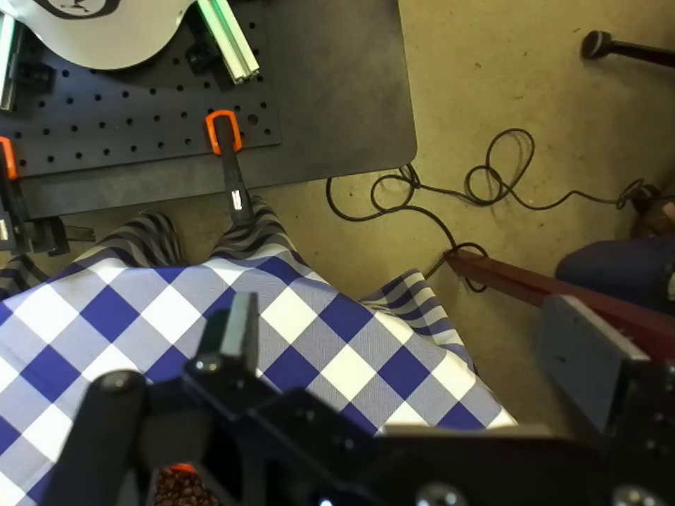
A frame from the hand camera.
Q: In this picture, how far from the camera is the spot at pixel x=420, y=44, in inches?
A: 51.8 inches or so.
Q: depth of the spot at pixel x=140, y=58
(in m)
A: Depth: 0.453 meters.
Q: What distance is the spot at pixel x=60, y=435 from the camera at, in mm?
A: 486 millimeters.
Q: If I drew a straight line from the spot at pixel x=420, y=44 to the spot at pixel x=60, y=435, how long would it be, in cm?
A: roughly 118.7 centimeters
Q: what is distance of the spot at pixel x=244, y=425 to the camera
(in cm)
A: Approximately 9.3 centimeters.
